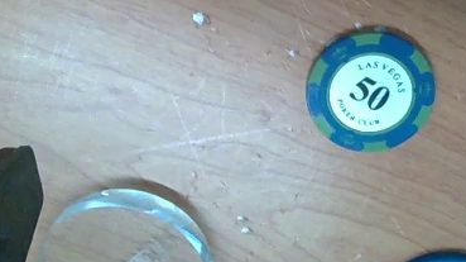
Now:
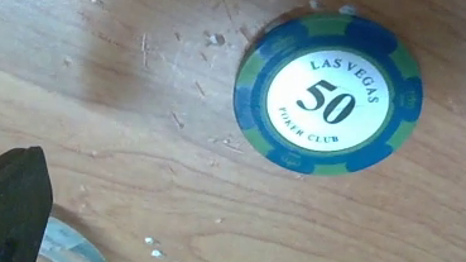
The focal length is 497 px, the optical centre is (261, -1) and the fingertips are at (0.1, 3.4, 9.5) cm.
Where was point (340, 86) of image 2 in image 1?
[378, 81]
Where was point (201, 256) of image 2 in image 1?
[280, 230]
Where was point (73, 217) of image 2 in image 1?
[184, 200]
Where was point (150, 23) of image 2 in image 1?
[250, 44]
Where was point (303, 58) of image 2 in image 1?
[353, 62]
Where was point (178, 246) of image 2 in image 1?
[262, 222]
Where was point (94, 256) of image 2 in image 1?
[197, 235]
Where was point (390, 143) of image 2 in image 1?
[415, 123]
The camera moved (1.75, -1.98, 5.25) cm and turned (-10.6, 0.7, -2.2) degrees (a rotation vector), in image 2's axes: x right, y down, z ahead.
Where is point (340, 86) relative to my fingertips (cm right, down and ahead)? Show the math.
Same point in image 1: (378, 81)
Lens distortion: small
With the camera's turn undone = (378, 81) rotated by (10.6, -0.7, 2.2) degrees = (369, -8)
Parallax in y = -8 - 86 = -94 px
Pixels from centre = -8 - (-1) = -7 px
Depth = (focal length × move down - pixels from centre × move ahead) / parallax = (497 × (-1.98) - (-7) × 5.25) / (-94) = (-984.06 - (-36.75)) / (-94) = -947.31 / (-94) = 10.1 cm
Right of the camera = (x - centre x) × depth / focal length = (340 - 261) × 10.1 / 497 = 1.6 cm
Down from the camera = (y - centre y) × depth / focal length = (86 - (-1)) × 10.1 / 497 = 1.8 cm
Offset = (right, down, depth) - fingertips = (1.6, 1.8, 10.1) - (0.1, 3.4, 9.5) = (1.5, -1.6, 0.6) cm
Between the fingers? maybe
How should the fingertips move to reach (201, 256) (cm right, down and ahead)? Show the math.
Same point in image 1: (280, 230)
Lens distortion: small
With the camera's turn undone = (280, 230) rotated by (10.6, -0.7, 2.2) degrees = (266, 126)
Parallax in y = 126 - 256 = -130 px
Pixels from centre = 126 - (-1) = 127 px
Depth = (focal length × move down - pixels from centre × move ahead) / parallax = (497 × (-1.98) - 127 × 5.25) / (-130) = (-984.06 - 666.75) / (-130) = -1650.81 / (-130) = 12.7 cm
Right of the camera = (x - centre x) × depth / focal length = (201 - 261) × 12.7 / 497 = -1.5 cm
Down from the camera = (y - centre y) × depth / focal length = (256 - (-1)) × 12.7 / 497 = 6.6 cm
Offset = (right, down, depth) - fingertips = (-1.5, 6.6, 12.7) - (0.1, 3.4, 9.5) = (-1.6, 3.2, 3.2) cm
Between the fingers? no
